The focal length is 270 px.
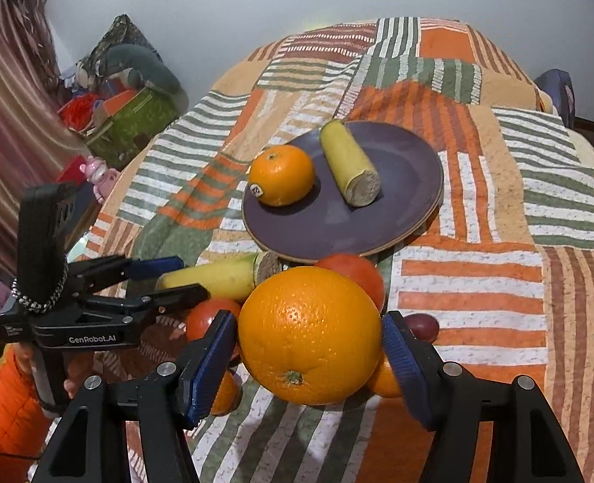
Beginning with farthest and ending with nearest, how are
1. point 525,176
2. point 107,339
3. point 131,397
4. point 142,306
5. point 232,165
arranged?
point 232,165 → point 525,176 → point 142,306 → point 107,339 → point 131,397

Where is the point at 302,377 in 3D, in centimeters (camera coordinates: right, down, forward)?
(0.2, 5.4, 9.8)

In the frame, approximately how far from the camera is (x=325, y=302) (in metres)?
0.102

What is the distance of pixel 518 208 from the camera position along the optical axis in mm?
181

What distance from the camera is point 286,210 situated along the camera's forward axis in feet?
0.845

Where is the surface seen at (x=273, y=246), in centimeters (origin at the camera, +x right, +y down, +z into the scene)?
(-1.9, 0.4, 22.0)

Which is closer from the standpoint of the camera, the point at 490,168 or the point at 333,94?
the point at 490,168

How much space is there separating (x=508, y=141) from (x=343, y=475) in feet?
1.119

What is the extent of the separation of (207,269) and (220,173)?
176 mm

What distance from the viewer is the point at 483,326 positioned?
0.444 feet

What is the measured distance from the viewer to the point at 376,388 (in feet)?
0.403

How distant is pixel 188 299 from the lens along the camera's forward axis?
186mm

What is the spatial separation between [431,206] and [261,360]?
0.163 m

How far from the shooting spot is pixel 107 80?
105.8cm

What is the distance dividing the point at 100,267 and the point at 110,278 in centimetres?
1.5

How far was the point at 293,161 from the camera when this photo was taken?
0.774 feet

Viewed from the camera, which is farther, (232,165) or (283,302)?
(232,165)
